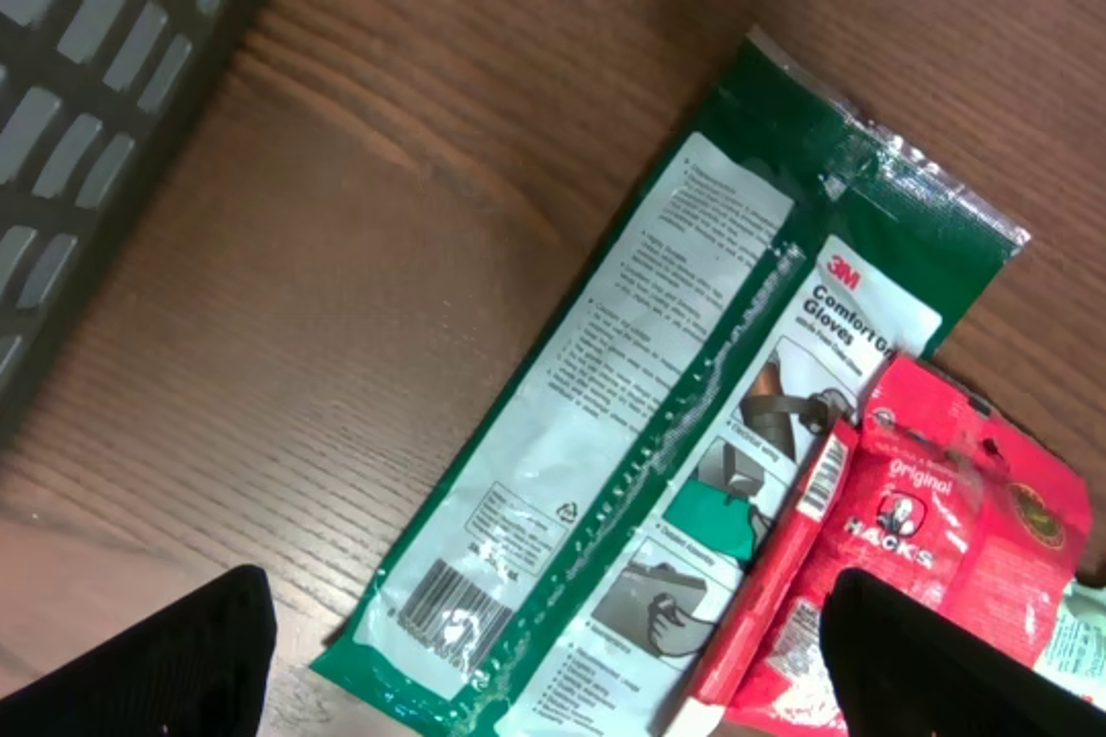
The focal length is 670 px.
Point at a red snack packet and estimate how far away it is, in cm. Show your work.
Location: (959, 514)
Endpoints: (818, 539), (1046, 643)
Apparent size = √((1046 - 818)² + (643 - 539)²) = 251 px
True size ≈ 9.4 cm
Depth = focal length × true size / apparent size = 670 × 9.4 / 251 = 25.1 cm
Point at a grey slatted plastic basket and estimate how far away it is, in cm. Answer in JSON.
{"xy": [44, 91], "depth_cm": 16.0}
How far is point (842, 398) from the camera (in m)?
0.26
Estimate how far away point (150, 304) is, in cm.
26.2
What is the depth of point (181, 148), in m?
0.26
